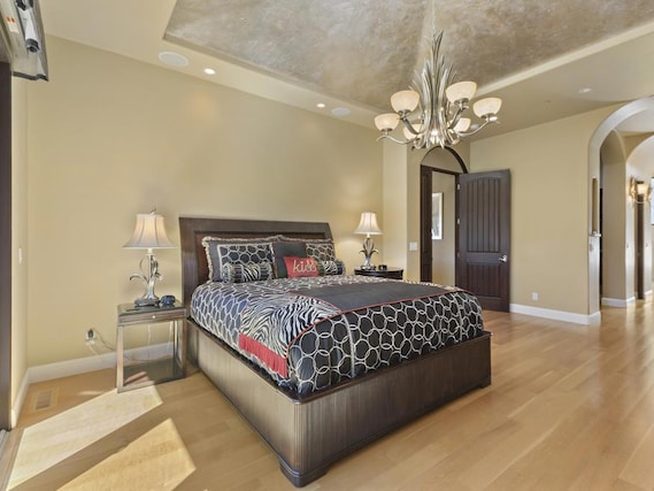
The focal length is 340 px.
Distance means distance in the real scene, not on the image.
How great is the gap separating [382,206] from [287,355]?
4.09 meters

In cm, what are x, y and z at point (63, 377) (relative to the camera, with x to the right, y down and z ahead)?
(-230, 116, 309)

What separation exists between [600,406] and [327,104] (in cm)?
419

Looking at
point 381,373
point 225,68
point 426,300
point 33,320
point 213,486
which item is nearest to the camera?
point 213,486

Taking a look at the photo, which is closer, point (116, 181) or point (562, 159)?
point (116, 181)

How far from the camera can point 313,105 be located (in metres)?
4.52

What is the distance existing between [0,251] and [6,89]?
1017 mm

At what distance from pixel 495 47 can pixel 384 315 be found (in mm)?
3129

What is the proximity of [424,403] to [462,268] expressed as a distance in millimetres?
4332

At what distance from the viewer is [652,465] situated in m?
1.79

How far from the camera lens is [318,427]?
69.5 inches

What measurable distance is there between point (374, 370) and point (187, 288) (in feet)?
7.92

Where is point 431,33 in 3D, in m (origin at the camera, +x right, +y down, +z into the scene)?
(1.09, -2.19, 3.48)

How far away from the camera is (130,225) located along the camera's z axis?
346 centimetres

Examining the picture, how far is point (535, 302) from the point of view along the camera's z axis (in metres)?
5.32

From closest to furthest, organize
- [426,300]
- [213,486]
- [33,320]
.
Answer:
[213,486] → [426,300] → [33,320]

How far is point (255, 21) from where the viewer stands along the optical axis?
124 inches

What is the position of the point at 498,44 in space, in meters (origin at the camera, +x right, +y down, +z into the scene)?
(1.75, -2.05, 3.40)

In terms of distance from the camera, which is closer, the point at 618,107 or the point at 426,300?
the point at 426,300

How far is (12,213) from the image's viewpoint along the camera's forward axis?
7.66ft

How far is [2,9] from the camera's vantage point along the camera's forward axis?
191cm

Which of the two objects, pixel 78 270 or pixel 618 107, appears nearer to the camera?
pixel 78 270

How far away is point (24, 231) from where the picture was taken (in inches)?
113
